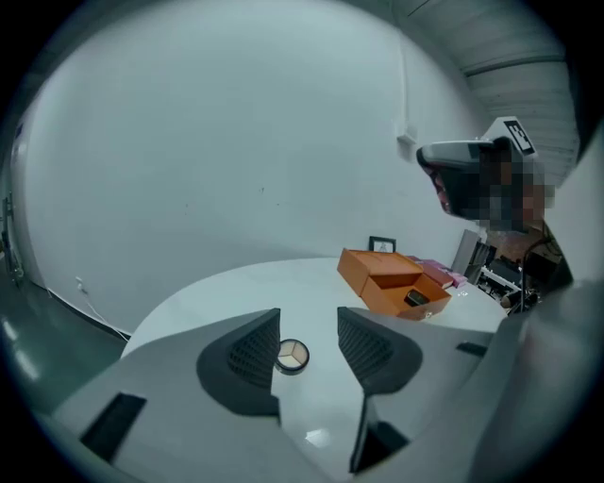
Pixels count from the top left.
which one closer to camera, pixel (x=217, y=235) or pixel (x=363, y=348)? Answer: Pixel (x=363, y=348)
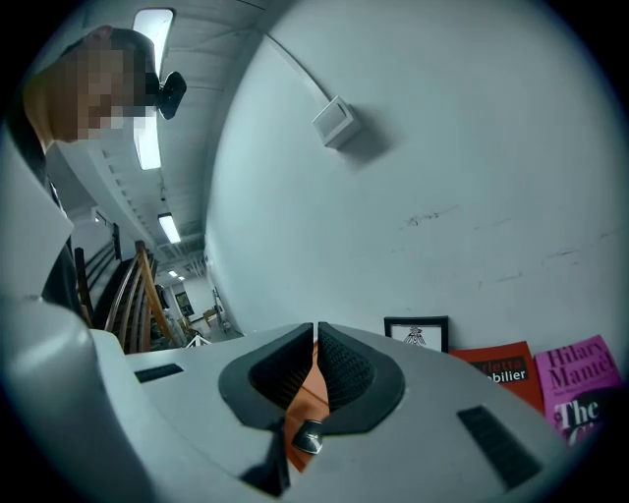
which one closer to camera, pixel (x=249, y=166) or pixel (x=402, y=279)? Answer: Pixel (x=402, y=279)
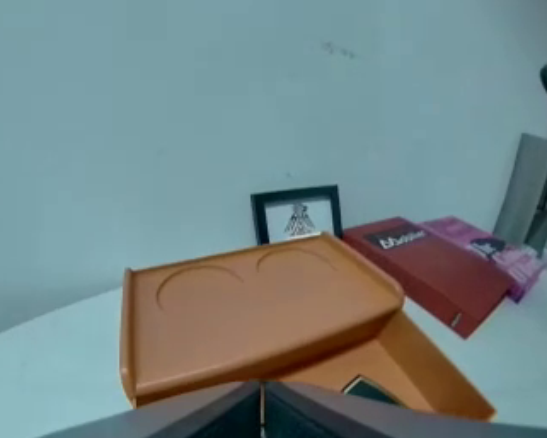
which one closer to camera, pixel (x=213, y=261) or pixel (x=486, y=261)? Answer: Pixel (x=213, y=261)
